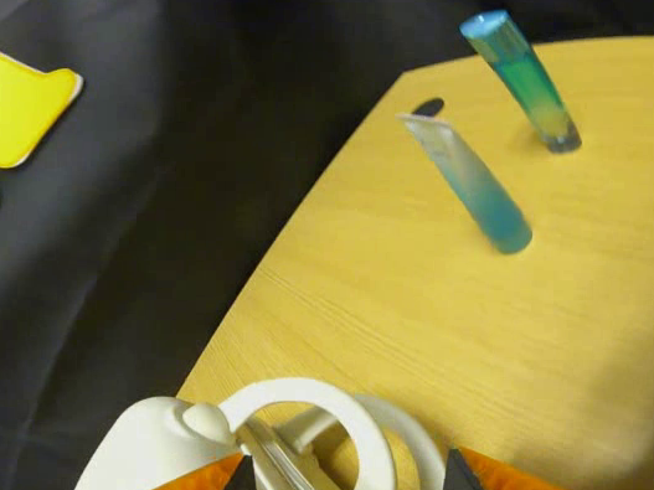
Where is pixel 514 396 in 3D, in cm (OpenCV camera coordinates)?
(11.2, 10.0, 19.9)

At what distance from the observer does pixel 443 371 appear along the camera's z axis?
9.70 inches

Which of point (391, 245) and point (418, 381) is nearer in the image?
point (418, 381)

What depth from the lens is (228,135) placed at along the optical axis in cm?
50.1

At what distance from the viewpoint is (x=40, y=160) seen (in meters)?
0.39

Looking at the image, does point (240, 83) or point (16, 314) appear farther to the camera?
point (240, 83)

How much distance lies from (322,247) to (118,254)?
25.9cm

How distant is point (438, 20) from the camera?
2.057 feet

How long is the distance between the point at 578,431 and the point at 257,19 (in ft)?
2.10

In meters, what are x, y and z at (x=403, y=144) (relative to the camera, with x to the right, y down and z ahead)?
(0.096, -0.149, 0.487)

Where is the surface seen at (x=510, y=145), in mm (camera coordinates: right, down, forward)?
(178, -117, 350)

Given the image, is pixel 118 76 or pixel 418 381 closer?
pixel 418 381

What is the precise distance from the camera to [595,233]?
0.23m

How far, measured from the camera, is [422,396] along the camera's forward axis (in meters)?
0.24

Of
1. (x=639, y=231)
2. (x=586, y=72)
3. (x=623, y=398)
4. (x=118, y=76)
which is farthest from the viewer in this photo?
(x=118, y=76)

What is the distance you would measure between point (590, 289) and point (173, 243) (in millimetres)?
460

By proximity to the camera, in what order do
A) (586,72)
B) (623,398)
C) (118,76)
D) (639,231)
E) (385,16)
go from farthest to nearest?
(385,16) → (118,76) → (586,72) → (639,231) → (623,398)

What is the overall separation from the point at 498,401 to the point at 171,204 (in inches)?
17.38

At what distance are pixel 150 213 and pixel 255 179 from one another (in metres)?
0.15

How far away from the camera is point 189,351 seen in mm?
508

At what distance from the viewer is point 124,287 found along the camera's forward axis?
1.501ft

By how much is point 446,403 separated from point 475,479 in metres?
0.14

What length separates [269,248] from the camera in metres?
0.55
